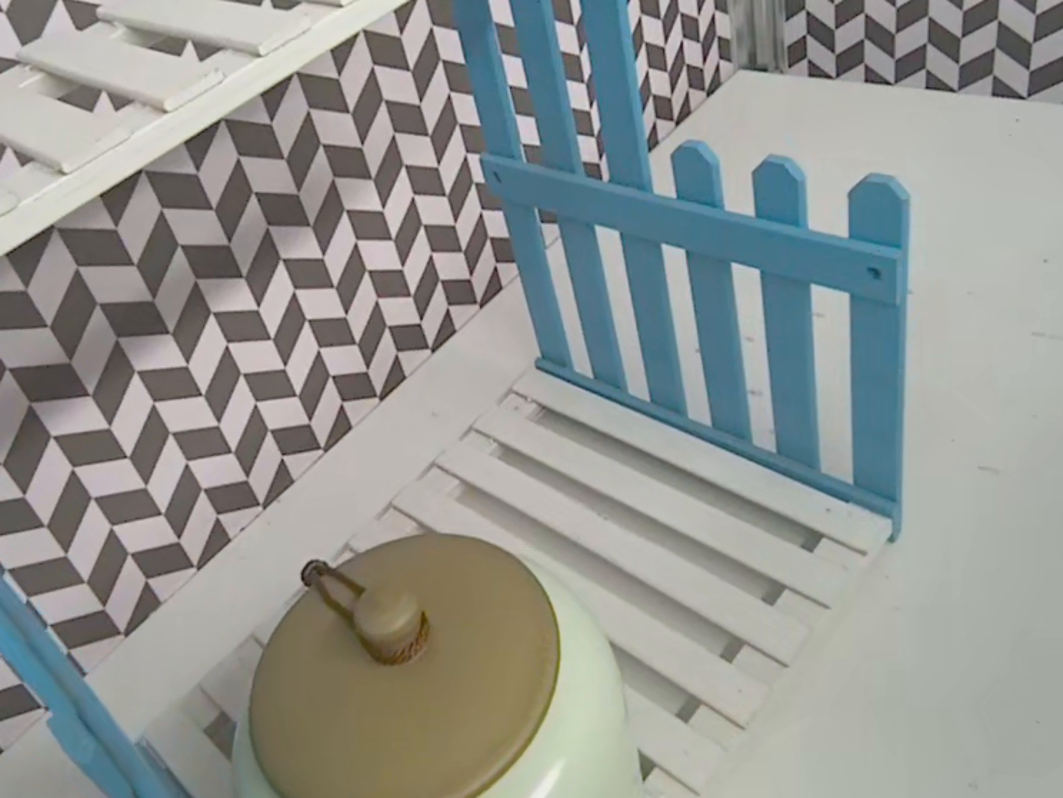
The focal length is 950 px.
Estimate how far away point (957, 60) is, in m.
0.75
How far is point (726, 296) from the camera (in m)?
0.43
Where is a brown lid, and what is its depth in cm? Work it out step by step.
Location: (409, 661)
Opposite edges: (249, 726), (556, 639)
Apparent size = √((556 - 249)² + (726 - 639)²) = 319 px
True size ≈ 9.7 cm
Depth = focal length · true size / apparent size = 950 · 9.7 / 319 = 28.9 cm
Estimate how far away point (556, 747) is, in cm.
28.3
